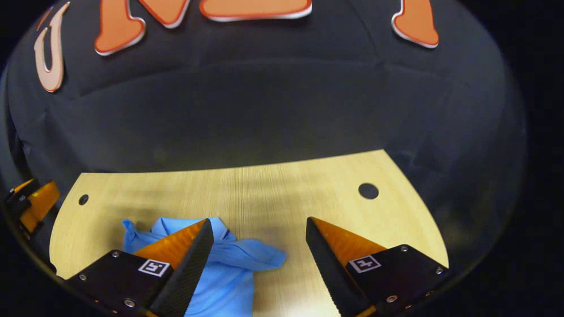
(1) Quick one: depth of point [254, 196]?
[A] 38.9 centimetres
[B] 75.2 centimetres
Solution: [A]
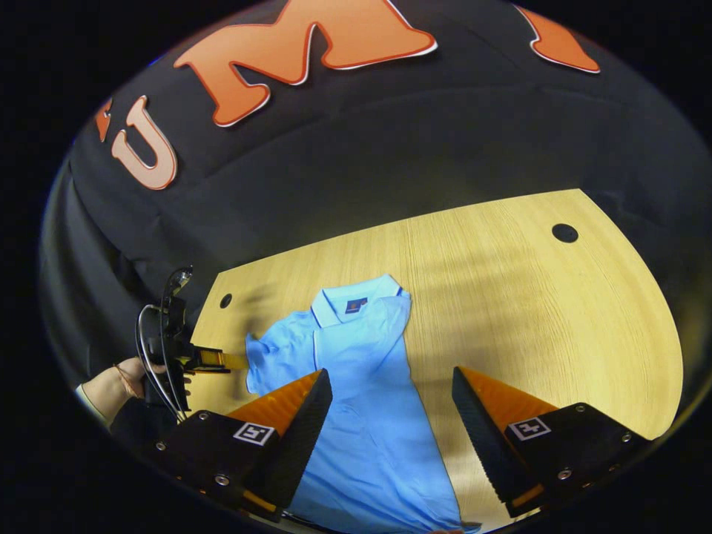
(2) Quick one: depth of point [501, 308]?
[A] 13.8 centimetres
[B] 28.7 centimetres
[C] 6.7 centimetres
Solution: [B]
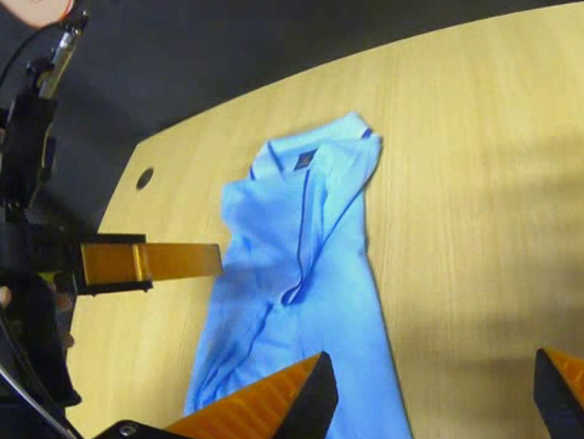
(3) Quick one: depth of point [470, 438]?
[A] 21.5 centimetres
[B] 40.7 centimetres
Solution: [A]
